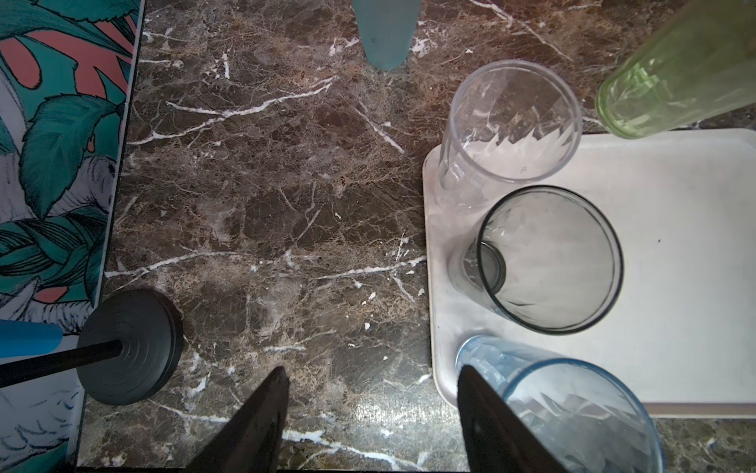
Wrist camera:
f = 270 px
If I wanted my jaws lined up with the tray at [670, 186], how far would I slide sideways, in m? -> right by 0.333 meters
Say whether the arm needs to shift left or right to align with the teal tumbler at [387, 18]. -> right
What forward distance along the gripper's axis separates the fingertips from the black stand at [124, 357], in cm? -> 13.1 centimeters
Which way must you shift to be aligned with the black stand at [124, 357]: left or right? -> left
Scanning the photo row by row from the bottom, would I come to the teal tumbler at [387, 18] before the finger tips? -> no
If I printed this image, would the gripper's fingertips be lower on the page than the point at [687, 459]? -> no
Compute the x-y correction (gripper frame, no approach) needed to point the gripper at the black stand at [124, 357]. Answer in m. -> left by 0.261 meters, down by 0.152 meters
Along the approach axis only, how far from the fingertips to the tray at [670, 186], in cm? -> 22.0 centimeters
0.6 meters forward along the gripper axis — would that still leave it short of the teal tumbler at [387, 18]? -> no
